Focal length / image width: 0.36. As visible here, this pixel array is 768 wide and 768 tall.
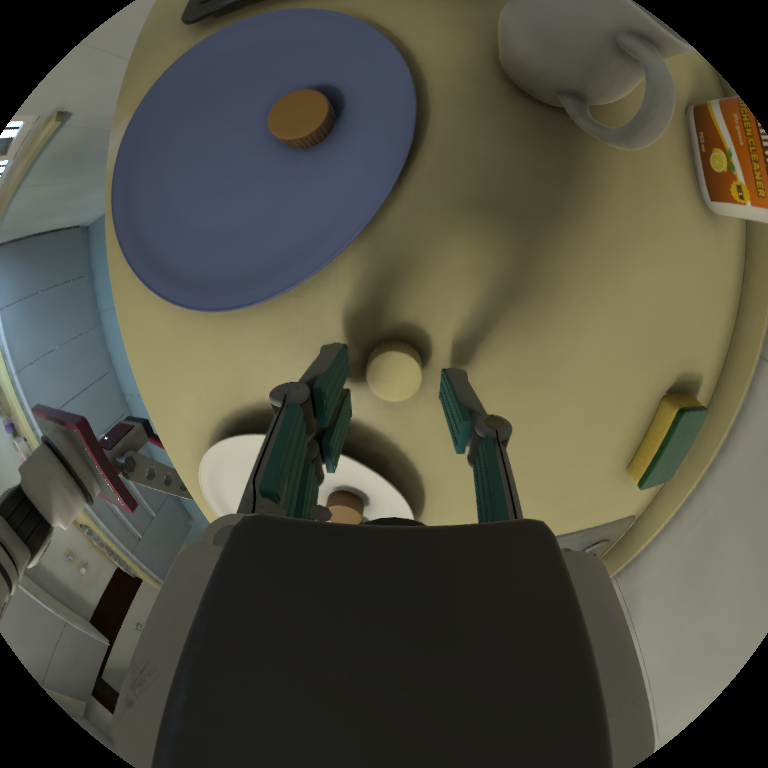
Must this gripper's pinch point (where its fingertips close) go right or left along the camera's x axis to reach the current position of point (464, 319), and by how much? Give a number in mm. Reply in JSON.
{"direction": "right", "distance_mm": 40}

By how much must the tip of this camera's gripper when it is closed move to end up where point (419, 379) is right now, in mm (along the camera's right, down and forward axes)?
(14, -10, 14)

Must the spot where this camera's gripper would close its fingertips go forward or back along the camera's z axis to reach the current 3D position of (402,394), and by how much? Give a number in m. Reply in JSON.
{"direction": "forward", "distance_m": 0.019}

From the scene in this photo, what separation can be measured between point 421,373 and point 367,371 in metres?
0.029

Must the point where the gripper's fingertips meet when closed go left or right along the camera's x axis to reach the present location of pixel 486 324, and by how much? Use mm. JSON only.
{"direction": "right", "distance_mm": 53}

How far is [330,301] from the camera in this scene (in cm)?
14.5

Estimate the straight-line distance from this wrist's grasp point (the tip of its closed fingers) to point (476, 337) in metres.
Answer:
0.061

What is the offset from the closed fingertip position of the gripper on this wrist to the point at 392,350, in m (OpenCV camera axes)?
(-0.001, -0.024, 0.008)

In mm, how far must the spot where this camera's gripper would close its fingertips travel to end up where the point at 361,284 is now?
63

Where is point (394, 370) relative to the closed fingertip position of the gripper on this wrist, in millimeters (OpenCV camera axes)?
(0, -14, 13)

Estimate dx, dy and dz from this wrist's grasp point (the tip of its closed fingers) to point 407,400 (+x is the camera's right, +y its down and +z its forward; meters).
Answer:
(0.010, 0.003, 0.040)

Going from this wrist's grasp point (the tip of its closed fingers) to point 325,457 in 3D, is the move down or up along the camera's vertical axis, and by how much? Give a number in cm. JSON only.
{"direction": "down", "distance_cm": 2.4}

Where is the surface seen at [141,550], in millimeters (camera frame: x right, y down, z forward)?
(-1792, 1231, 1200)

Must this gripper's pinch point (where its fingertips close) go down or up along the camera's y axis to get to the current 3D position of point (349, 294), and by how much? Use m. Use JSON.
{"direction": "up", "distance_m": 0.056}

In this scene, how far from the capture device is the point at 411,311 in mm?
146

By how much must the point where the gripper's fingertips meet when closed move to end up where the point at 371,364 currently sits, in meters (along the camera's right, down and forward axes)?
(-0.012, -0.017, 0.012)

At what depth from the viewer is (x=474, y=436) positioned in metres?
0.098

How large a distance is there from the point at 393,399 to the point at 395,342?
0.104 feet

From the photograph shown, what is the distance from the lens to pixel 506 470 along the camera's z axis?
2.99 inches

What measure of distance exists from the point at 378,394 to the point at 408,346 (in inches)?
1.24
